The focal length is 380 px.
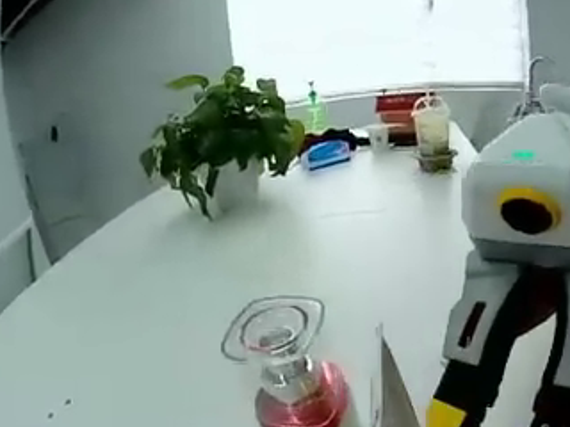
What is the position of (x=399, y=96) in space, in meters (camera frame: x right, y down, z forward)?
(0.377, -0.425, 1.256)

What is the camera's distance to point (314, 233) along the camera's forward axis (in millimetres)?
656

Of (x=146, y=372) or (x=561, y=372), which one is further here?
(x=146, y=372)

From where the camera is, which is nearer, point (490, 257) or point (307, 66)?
point (490, 257)

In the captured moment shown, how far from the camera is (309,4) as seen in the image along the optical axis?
2.13 m

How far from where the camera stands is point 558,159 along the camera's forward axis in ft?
0.38

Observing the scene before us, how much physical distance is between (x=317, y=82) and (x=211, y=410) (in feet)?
7.34

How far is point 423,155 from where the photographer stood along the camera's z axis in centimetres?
86.9

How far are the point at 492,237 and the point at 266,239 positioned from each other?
0.55 metres

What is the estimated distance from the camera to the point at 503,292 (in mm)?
161

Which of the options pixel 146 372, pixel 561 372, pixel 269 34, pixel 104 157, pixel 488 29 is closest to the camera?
pixel 561 372

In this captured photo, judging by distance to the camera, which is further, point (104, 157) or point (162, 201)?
point (104, 157)

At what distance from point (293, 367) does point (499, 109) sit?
2313 millimetres

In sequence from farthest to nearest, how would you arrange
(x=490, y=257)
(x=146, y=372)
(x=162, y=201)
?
(x=162, y=201) → (x=146, y=372) → (x=490, y=257)

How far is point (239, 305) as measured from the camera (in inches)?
19.38

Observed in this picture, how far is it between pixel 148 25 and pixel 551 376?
2.93m

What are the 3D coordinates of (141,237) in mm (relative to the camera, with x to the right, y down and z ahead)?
(-373, 44, 922)

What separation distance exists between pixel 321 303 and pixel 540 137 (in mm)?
352

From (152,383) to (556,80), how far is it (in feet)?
7.93

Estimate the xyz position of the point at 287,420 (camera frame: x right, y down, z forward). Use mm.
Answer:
(-3, 84, 140)

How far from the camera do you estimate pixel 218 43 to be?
2321 millimetres

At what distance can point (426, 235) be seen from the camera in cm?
55.2

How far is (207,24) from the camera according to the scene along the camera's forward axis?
90.23 inches
